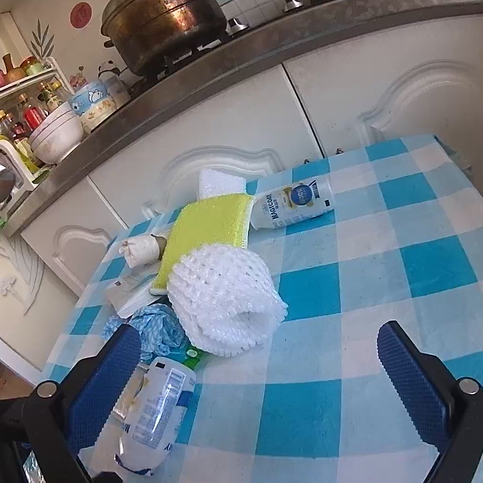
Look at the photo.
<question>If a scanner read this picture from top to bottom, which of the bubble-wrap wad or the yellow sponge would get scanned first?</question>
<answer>the yellow sponge</answer>
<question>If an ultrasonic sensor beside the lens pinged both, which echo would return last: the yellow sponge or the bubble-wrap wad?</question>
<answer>the yellow sponge</answer>
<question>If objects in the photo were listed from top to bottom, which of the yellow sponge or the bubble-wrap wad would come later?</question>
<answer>the bubble-wrap wad</answer>
